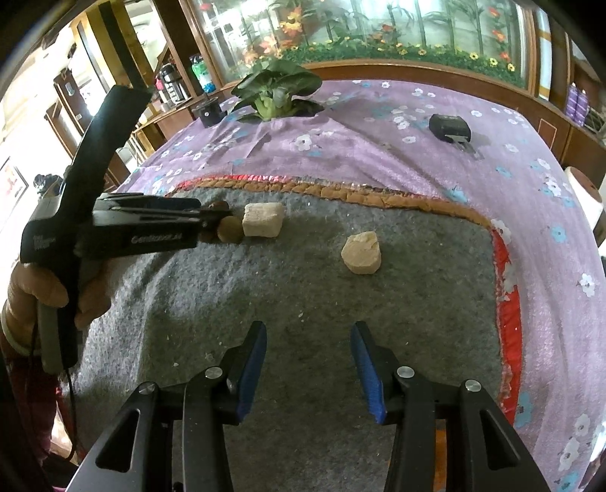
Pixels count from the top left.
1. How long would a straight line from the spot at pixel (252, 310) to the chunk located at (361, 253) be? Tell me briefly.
That's roughly 0.082 metres.
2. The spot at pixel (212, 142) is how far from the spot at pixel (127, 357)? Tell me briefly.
Roughly 0.386 metres in a straight line.
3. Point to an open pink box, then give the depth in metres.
I can't see the open pink box here.
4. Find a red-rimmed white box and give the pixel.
I can't tell, because I don't see any red-rimmed white box.
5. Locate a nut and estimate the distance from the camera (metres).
(230, 229), 0.182 metres
